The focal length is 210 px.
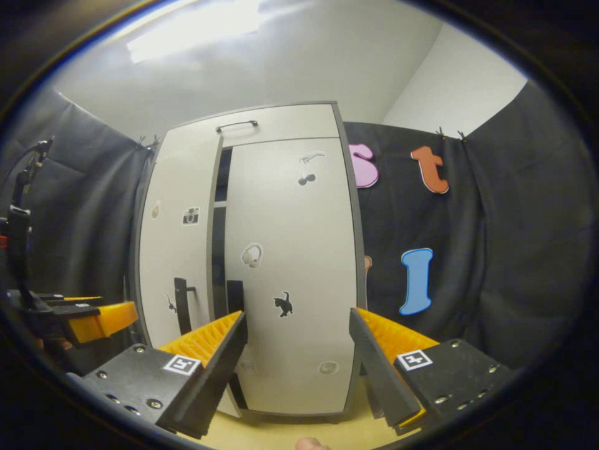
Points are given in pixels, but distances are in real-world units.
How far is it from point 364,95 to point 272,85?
0.817 metres

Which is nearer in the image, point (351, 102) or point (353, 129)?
point (353, 129)

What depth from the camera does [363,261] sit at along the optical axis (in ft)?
1.145

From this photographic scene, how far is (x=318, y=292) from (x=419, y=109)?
5.515ft

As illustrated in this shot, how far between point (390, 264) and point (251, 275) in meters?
0.543

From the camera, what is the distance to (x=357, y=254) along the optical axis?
35.3 cm

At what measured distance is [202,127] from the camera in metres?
0.460

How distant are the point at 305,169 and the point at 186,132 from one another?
0.383 m

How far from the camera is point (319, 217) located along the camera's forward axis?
0.378 m

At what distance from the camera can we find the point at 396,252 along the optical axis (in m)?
0.688

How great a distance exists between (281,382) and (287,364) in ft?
0.213

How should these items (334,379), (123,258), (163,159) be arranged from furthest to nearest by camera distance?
(123,258)
(163,159)
(334,379)

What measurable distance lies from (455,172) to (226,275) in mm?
1064

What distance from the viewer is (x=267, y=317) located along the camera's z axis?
0.338m

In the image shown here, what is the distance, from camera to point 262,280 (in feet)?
1.171

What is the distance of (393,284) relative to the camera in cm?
67.0

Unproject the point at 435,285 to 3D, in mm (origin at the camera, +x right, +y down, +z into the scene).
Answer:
(564, 276, 652)

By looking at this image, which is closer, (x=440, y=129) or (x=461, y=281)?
(x=461, y=281)

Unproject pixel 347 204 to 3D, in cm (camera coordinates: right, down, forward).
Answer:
(9.5, -4.5, 38.0)

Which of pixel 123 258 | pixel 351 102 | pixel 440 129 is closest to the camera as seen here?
pixel 123 258

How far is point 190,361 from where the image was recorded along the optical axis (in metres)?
0.063

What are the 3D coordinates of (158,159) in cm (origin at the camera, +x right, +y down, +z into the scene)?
(-39.0, -21.0, 43.0)

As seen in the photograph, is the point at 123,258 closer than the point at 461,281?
Yes
